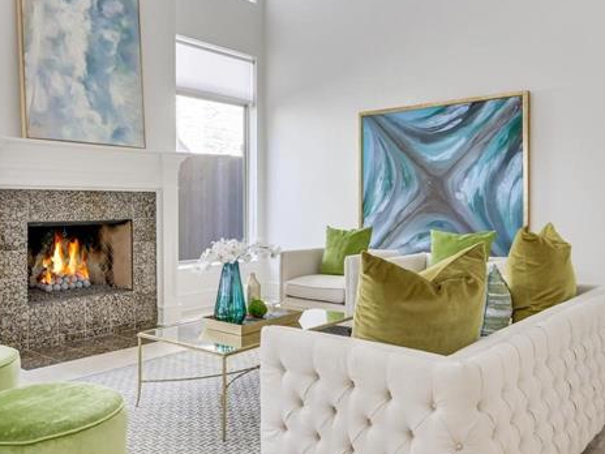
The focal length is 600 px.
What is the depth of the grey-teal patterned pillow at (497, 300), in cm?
231.1
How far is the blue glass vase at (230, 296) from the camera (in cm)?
322.3
